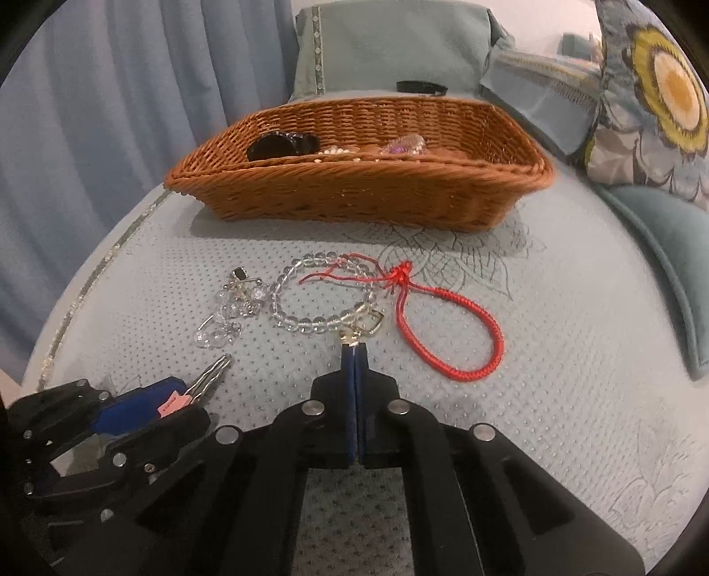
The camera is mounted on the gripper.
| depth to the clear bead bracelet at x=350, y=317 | 14 cm |
